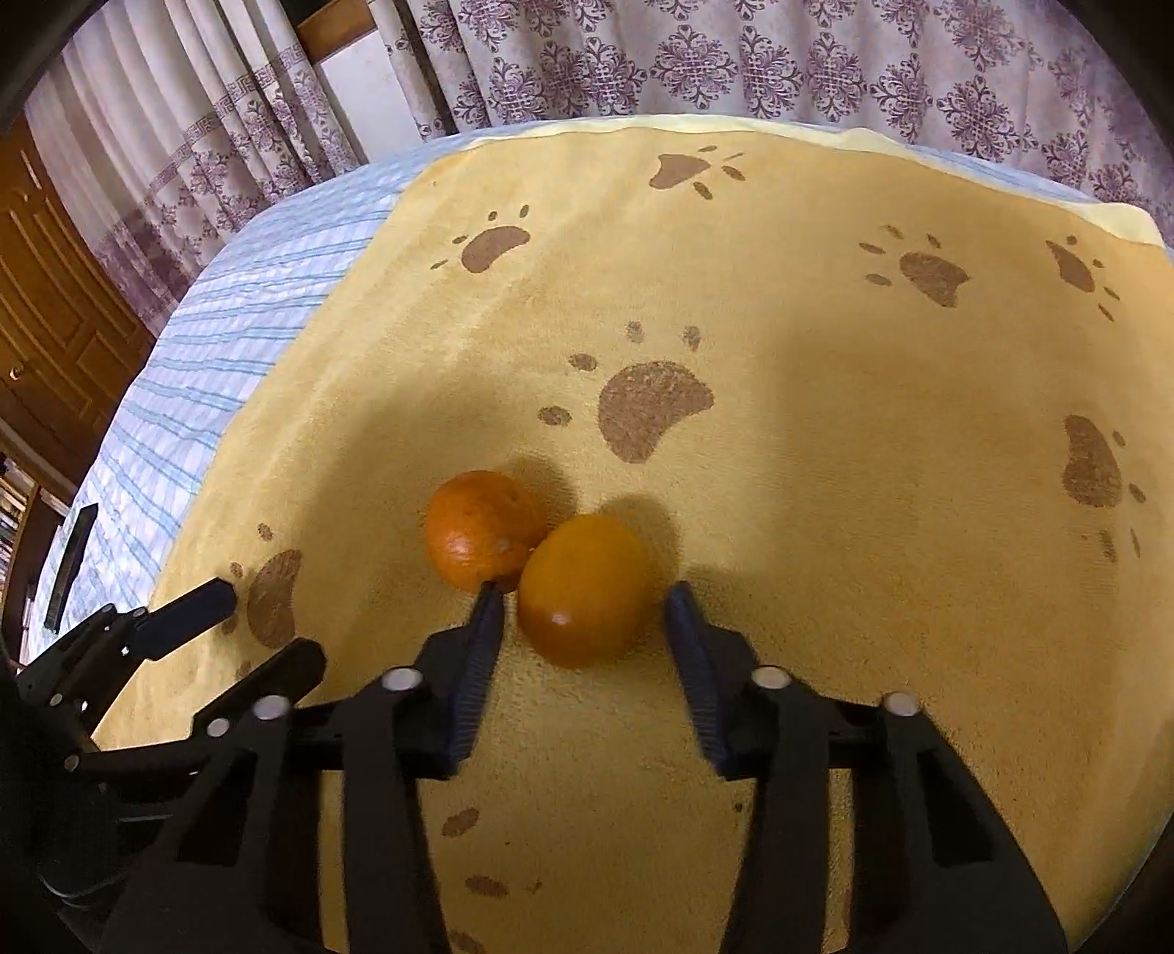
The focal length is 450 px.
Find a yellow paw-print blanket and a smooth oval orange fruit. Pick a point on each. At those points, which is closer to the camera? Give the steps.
Yellow paw-print blanket: pixel (808, 456), depth ≈ 13.1 cm
Smooth oval orange fruit: pixel (582, 588), depth ≈ 10.7 cm
Comparison: 10.7 < 13.1
Closer: smooth oval orange fruit
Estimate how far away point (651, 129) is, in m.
0.248
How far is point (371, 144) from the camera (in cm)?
66.4
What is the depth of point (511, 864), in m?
0.095
